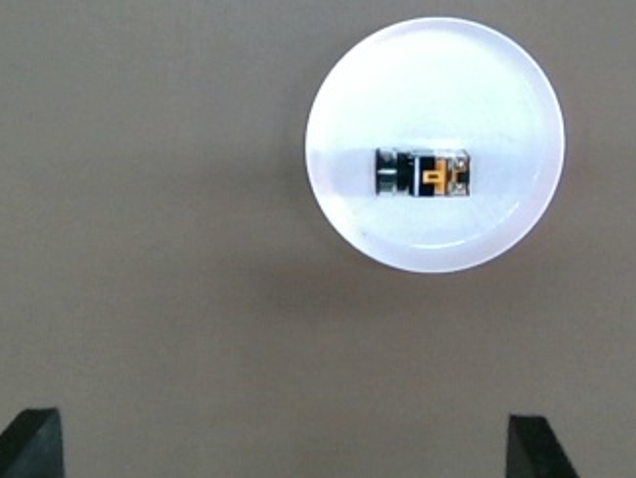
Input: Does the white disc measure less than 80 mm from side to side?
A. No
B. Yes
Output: A.
